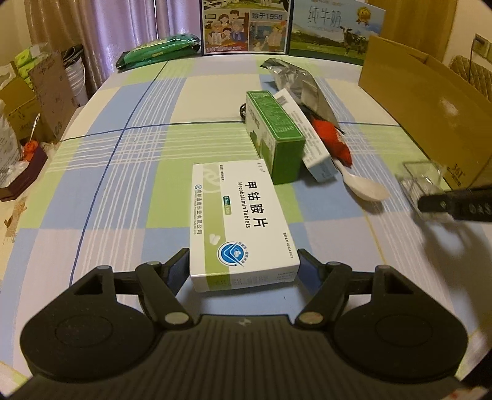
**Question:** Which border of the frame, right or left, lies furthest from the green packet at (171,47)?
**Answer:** Right

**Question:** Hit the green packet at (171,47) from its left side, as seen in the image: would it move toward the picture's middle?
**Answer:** Yes

